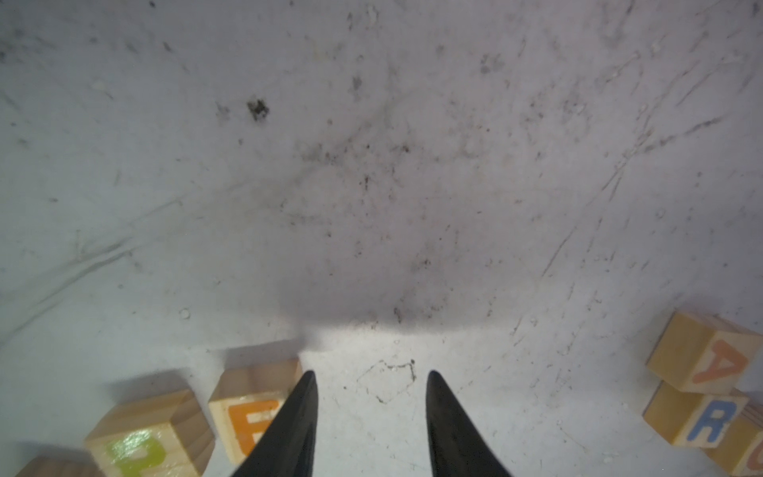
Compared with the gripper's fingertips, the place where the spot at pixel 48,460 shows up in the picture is lower.
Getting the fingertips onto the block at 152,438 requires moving 8.0 centimeters left, 1.5 centimeters down and 0.8 centimeters back.
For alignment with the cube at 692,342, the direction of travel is right.
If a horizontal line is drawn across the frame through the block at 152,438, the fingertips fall above it.
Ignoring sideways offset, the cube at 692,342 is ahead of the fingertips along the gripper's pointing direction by 2.3 centimeters.
